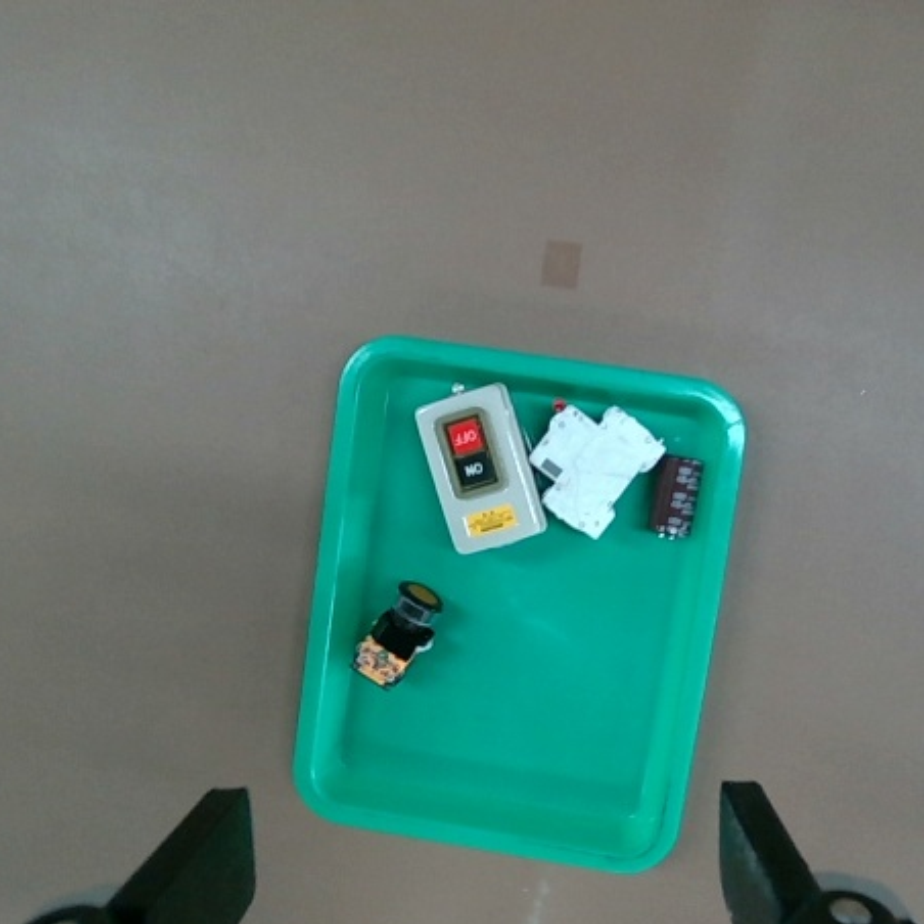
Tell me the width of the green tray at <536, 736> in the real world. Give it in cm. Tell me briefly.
The true width of the green tray at <536, 736> is 26.0 cm.
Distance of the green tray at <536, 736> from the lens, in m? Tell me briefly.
The distance between the lens and the green tray at <536, 736> is 0.550 m.
